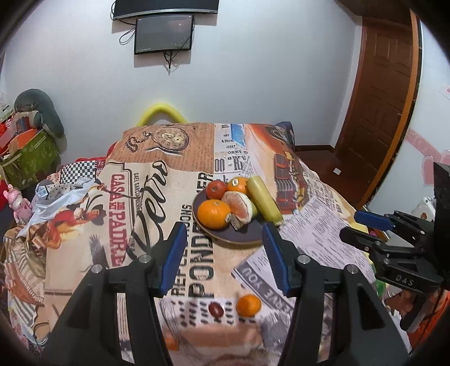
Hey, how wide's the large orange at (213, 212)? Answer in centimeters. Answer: The large orange at (213, 212) is roughly 5.7 centimeters across.
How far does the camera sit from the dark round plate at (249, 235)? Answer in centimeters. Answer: Relative to the camera, the dark round plate at (249, 235) sits at a depth of 32.2 centimeters.
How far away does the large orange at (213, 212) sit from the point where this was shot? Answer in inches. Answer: Seen from the camera, the large orange at (213, 212) lies at a depth of 12.0 inches.
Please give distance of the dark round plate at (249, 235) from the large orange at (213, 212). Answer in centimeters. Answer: The straight-line distance between the dark round plate at (249, 235) and the large orange at (213, 212) is 8.6 centimeters.
